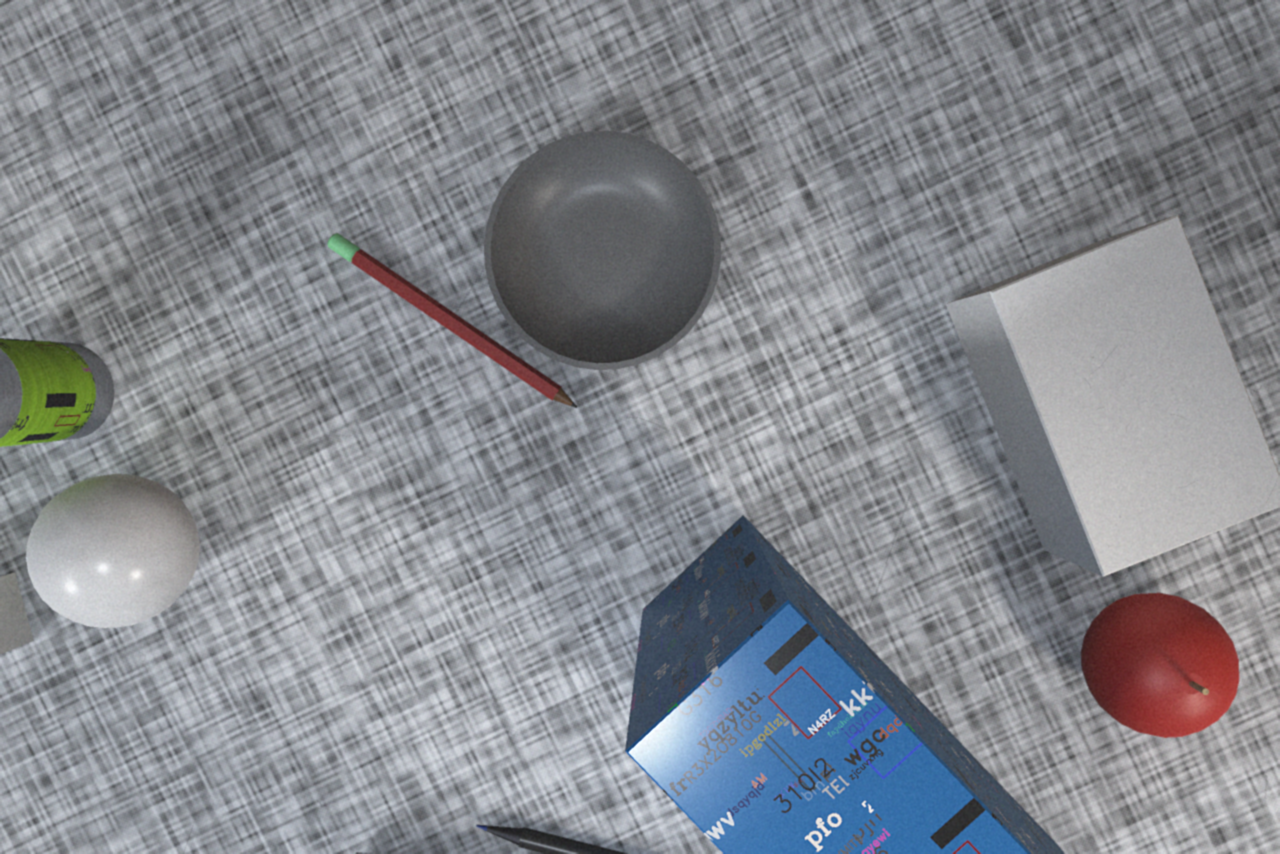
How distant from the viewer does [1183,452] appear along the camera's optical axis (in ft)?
1.264

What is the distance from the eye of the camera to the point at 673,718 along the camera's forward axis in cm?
28.0

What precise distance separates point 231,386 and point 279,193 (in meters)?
0.092

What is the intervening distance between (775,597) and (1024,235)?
0.806 feet

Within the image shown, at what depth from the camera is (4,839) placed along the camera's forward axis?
1.553 feet

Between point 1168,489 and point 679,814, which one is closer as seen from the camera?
point 1168,489

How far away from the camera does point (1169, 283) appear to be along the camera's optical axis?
0.382 m

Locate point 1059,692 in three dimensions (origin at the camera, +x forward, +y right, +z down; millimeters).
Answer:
(454, 193, 122)

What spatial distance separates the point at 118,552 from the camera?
0.402 meters

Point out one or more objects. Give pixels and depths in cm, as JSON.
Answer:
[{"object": "pencil", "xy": [448, 319], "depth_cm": 44.8}, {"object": "bowl", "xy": [602, 250], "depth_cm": 44.7}]

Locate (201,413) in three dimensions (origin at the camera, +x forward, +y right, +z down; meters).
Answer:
(0.461, -0.205, -0.006)

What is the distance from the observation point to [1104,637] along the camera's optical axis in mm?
417

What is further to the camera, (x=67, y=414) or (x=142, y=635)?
(x=142, y=635)

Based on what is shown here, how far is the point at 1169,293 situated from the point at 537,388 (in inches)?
10.37

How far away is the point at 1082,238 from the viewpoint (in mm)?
444

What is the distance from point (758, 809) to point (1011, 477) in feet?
0.767

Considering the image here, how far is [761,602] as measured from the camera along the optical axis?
299mm

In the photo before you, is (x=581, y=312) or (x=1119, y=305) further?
(x=581, y=312)
